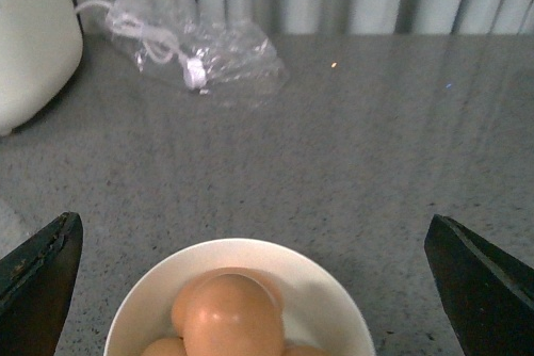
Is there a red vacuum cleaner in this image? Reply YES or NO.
NO

what correction lines the end effector up with the egg at (232,324)? horizontal and vertical
0.0cm to the left, then 7.6cm down

